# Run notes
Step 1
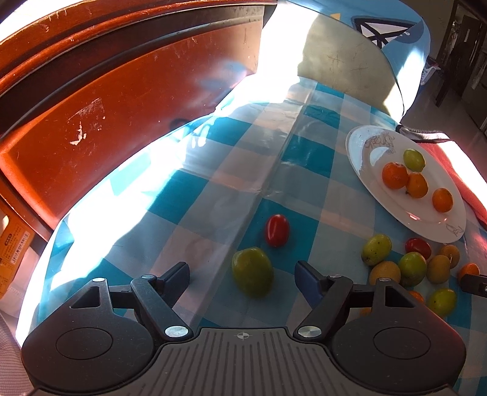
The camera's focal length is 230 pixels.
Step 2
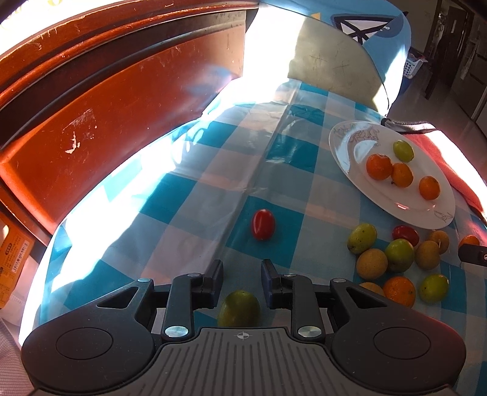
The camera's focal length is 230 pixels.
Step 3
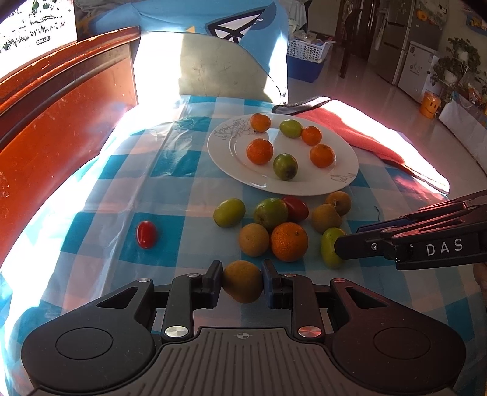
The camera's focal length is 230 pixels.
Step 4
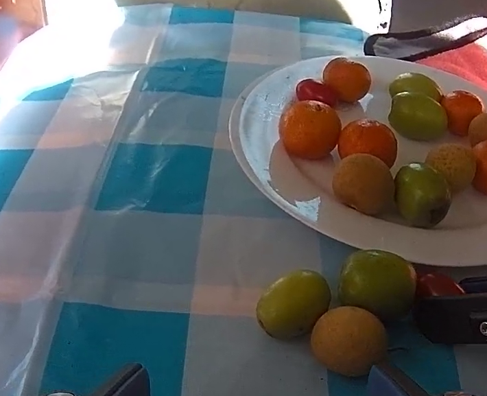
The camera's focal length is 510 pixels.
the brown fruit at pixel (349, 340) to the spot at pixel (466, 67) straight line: 275 millimeters
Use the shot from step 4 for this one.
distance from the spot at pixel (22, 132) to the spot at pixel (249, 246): 175 millimeters
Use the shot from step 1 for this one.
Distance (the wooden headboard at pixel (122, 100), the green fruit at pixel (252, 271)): 172 millimeters
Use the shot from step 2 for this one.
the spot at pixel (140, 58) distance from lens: 164 millimeters
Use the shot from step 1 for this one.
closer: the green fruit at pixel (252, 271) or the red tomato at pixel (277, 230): The green fruit
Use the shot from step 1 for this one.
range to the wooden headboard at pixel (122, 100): 156 millimeters
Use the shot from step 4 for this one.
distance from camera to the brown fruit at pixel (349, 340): 179 millimeters
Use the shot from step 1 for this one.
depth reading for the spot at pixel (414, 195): 209 millimeters
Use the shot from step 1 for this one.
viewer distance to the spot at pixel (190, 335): 60 millimeters
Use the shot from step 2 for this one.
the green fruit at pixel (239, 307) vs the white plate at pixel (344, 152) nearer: The green fruit
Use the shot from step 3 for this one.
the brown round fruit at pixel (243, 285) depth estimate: 134 millimeters
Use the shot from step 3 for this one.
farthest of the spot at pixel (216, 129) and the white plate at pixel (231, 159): The spot at pixel (216, 129)
